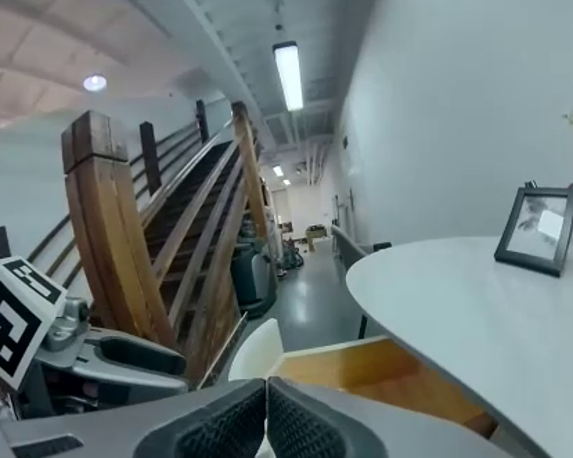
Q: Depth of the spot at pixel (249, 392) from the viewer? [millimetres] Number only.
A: 77
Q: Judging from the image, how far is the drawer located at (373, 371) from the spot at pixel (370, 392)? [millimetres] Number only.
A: 41
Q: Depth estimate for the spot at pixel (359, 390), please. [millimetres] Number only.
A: 321
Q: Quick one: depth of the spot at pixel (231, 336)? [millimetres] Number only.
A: 1400
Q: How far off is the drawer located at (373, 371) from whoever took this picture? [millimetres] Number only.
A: 330
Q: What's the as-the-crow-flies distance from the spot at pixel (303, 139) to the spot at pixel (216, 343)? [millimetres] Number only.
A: 3956
